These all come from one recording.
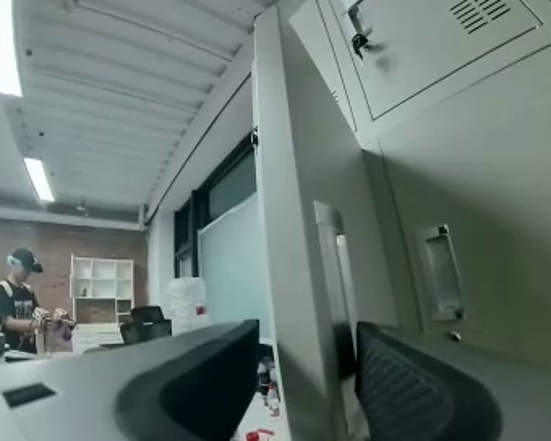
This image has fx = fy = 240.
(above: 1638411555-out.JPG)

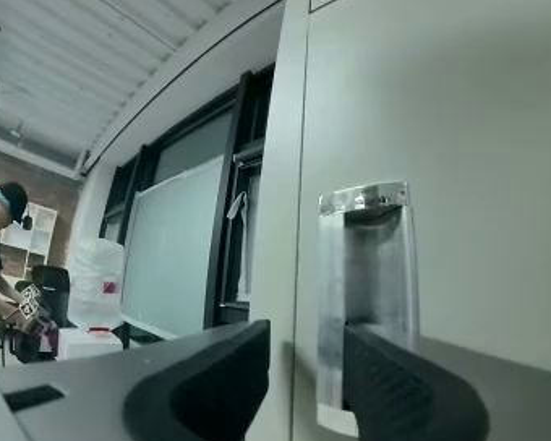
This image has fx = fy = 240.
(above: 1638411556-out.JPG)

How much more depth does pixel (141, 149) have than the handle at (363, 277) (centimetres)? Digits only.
255.3
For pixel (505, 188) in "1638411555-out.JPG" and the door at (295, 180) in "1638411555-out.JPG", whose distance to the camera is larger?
pixel (505, 188) in "1638411555-out.JPG"
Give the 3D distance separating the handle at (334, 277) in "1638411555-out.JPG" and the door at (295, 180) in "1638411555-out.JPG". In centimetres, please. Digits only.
4.7
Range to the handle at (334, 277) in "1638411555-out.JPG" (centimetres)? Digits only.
10.6
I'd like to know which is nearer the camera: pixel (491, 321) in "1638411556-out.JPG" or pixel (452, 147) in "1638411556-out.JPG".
pixel (491, 321) in "1638411556-out.JPG"
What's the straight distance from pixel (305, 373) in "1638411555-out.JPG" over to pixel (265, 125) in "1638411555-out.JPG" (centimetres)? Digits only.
11.3
